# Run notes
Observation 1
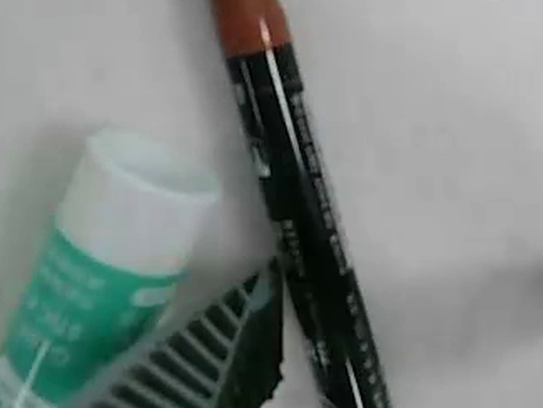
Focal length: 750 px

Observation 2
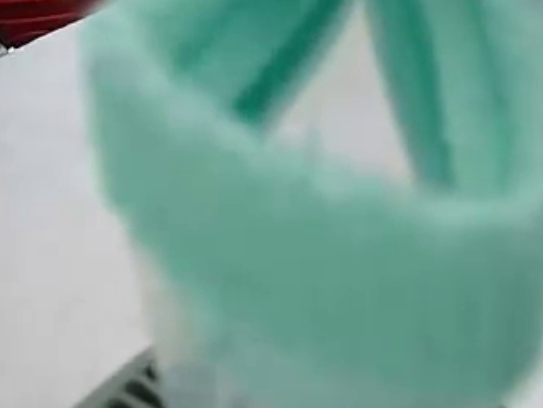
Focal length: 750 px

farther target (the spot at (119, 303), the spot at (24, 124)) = spot at (24, 124)
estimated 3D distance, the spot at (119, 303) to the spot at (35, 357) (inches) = 1.3
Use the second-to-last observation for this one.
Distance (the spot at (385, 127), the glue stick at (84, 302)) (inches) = 2.2
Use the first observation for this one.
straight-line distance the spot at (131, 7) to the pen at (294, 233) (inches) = 1.8
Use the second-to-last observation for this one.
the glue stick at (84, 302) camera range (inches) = 4.8
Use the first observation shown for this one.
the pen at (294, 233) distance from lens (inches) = 5.0
